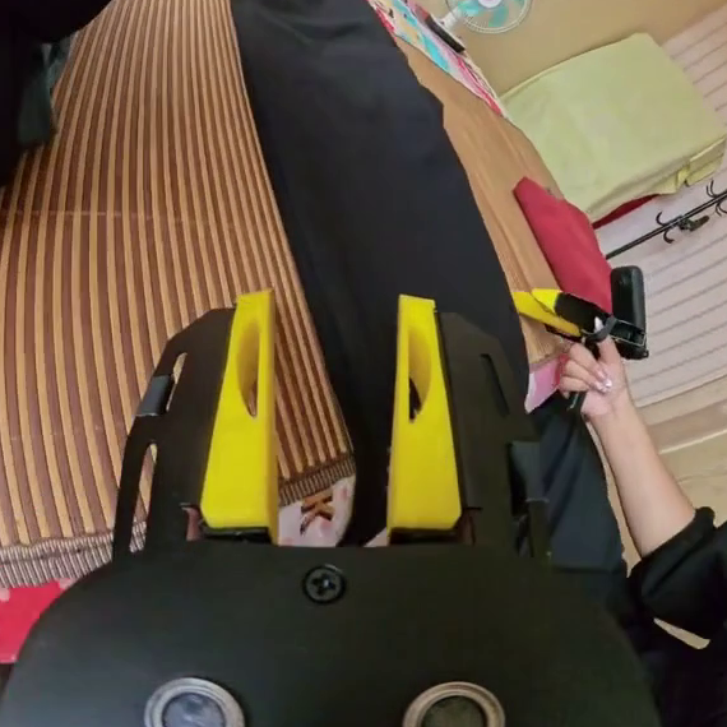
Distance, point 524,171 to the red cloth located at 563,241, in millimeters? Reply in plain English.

The distance from point 524,171 to the red cloth located at 563,241 is 388 millimeters.

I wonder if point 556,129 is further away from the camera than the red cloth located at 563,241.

yes

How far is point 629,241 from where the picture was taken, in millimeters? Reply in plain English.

The estimated depth of point 629,241 from the camera is 1992 millimeters.

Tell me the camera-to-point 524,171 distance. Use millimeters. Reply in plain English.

The camera is separated from point 524,171 by 929 millimeters.

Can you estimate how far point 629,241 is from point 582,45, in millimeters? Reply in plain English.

The direct distance between point 582,45 and point 629,241 works out to 1344 millimeters.

